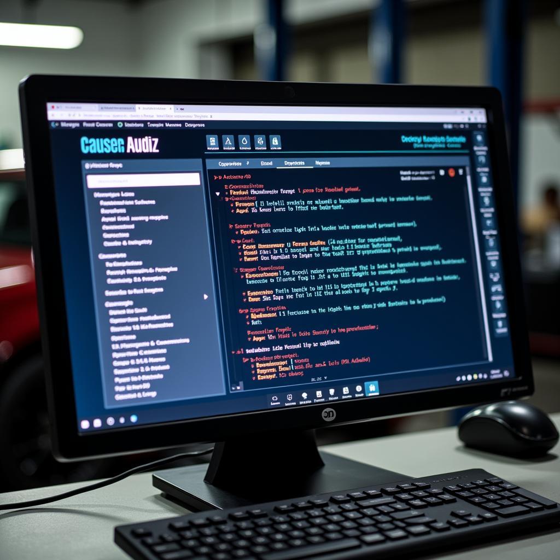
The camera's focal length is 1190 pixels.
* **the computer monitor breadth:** 47.0 centimetres
